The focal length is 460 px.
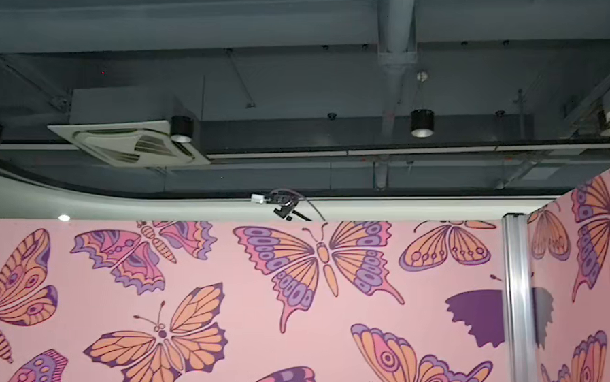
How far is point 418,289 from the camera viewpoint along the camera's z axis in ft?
2.53

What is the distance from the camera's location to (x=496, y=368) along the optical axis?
0.72 m

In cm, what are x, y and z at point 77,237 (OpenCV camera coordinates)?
(-41.8, 8.3, 88.9)

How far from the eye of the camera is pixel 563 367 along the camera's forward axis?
58.8cm

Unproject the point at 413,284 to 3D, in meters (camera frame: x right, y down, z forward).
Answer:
(0.189, 0.150, 0.774)

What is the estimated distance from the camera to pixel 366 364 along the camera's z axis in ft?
2.49

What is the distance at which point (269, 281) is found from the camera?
821 millimetres

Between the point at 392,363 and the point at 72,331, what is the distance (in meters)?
0.57

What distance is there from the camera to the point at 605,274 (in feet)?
1.60

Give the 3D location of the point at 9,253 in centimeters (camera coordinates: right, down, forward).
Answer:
(-54.4, 11.0, 89.7)

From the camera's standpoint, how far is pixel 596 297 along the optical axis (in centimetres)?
50.8

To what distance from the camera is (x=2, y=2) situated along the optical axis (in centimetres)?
283.4

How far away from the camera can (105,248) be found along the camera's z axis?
878mm
